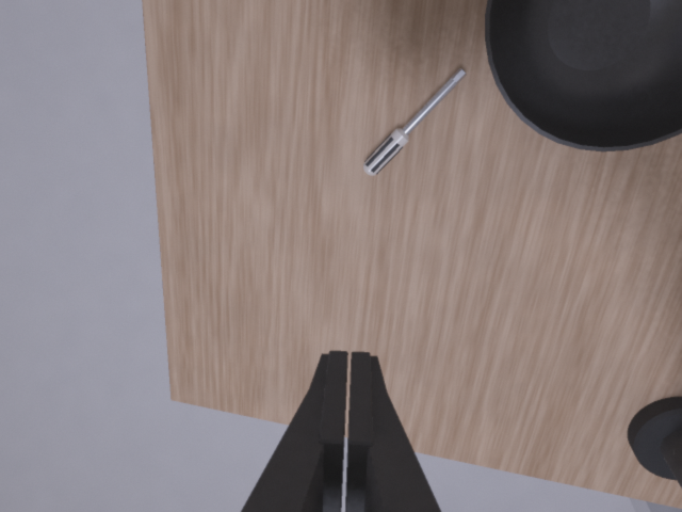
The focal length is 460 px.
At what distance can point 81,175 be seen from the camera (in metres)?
1.522

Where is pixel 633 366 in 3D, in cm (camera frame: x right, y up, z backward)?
(28.3, -10.7, -44.1)

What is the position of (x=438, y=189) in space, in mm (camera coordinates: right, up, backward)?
(89, 60, -414)

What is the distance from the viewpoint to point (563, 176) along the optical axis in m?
0.390

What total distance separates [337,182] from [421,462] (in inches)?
60.94

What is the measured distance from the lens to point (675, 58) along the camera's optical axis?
0.330 meters

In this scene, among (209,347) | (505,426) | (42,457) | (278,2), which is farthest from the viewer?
(42,457)

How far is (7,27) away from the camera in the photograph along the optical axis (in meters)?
1.382

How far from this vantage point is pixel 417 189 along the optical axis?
418 millimetres

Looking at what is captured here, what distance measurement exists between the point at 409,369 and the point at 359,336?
65 millimetres

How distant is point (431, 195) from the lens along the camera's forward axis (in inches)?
16.43

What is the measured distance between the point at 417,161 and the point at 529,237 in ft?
0.404

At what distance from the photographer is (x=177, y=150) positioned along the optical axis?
17.66 inches

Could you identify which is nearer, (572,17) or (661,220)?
(572,17)

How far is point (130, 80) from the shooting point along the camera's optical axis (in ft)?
4.495

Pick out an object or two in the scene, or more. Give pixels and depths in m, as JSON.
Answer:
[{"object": "bowl", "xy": [589, 68], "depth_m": 0.354}, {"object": "screwdriver", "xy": [402, 134], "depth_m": 0.388}]

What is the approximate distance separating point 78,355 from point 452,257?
6.093 feet

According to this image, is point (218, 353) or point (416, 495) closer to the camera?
point (416, 495)
